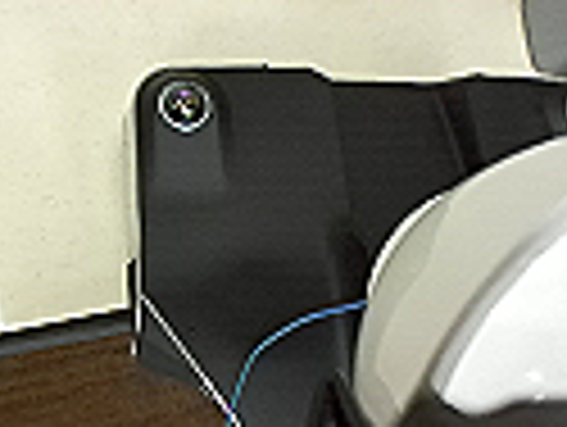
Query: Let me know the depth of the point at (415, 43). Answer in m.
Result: Roughly 0.875 m from the viewpoint.
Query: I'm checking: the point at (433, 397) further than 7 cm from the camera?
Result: Yes.
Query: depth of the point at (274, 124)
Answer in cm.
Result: The depth is 46.1 cm.
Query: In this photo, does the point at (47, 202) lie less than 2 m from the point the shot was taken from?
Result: Yes.
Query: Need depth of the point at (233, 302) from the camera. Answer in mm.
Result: It's about 400 mm away.
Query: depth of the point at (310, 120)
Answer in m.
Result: It's about 0.471 m away.
